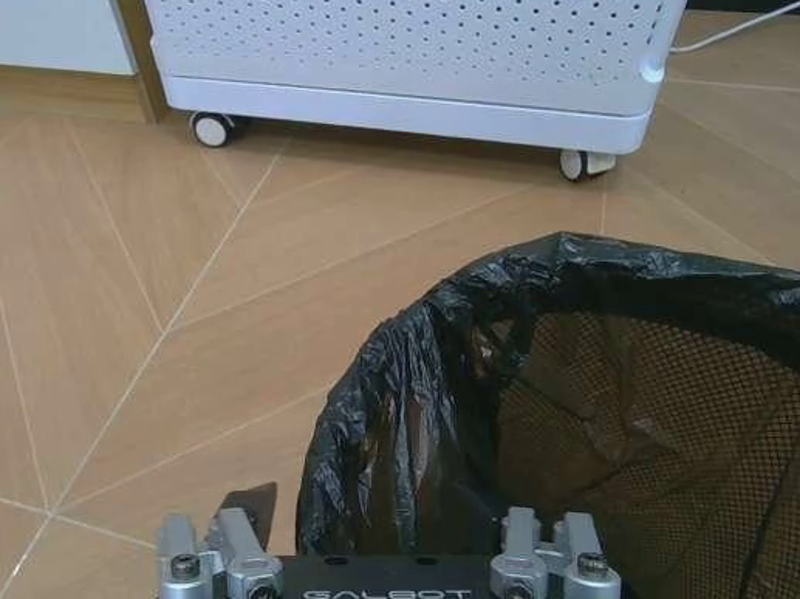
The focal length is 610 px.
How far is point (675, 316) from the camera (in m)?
0.245
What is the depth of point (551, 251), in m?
0.246
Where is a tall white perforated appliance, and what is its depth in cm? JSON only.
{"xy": [536, 64], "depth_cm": 59.5}
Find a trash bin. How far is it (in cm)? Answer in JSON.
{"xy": [638, 386], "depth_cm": 26.9}
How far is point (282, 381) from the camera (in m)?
0.557
